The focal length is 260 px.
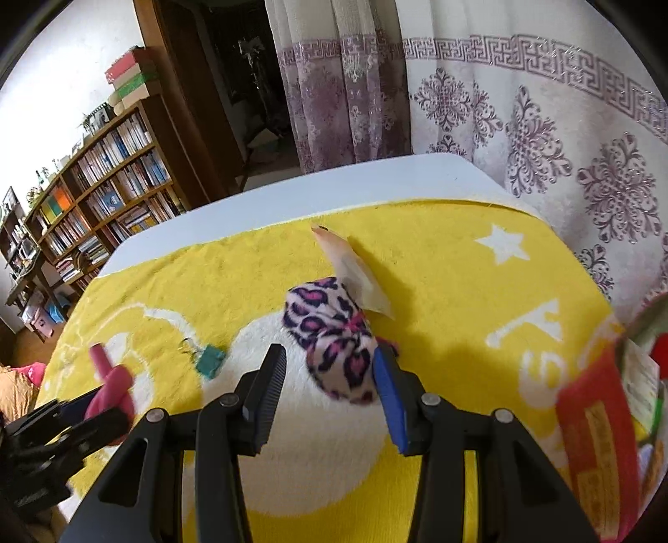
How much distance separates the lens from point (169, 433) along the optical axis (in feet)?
0.20

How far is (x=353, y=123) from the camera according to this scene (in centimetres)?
48.9

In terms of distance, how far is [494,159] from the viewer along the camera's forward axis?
11.59 inches

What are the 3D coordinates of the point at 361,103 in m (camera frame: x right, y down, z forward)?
(0.070, -0.387, 0.445)

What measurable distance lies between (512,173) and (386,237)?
21.2cm

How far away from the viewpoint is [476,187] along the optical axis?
289 mm

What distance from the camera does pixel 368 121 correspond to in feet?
1.55

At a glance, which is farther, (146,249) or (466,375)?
(146,249)

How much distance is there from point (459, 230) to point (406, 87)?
44.9 cm

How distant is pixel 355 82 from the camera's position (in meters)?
0.41

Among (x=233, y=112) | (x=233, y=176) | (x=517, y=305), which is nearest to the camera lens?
(x=517, y=305)

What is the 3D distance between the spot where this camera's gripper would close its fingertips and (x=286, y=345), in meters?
0.06

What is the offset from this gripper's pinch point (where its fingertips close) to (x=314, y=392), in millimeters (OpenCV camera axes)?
(-11, 33, 26)

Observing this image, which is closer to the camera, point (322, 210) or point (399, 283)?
point (399, 283)

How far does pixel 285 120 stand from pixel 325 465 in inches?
147.13

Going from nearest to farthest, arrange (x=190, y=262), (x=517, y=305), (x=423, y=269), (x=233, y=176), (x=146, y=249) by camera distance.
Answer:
(x=517, y=305)
(x=423, y=269)
(x=190, y=262)
(x=146, y=249)
(x=233, y=176)

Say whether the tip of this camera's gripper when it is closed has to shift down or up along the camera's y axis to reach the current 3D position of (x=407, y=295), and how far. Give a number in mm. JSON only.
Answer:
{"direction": "up", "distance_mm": 28}

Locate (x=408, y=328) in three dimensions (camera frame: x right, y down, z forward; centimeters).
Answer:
(5.6, 3.1, 17.3)

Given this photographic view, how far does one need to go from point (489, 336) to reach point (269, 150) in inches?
116.41

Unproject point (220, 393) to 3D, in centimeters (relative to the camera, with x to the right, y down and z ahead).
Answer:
(-8.1, 8.1, 16.6)

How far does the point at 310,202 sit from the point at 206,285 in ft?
0.58

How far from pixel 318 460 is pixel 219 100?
8.752ft

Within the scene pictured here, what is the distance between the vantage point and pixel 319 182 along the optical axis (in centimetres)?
38.4

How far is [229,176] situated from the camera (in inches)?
63.98

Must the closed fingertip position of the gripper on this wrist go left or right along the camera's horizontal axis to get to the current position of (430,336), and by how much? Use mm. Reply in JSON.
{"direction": "right", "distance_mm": 69}

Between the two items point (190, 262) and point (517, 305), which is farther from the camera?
point (190, 262)

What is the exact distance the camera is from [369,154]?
538 mm
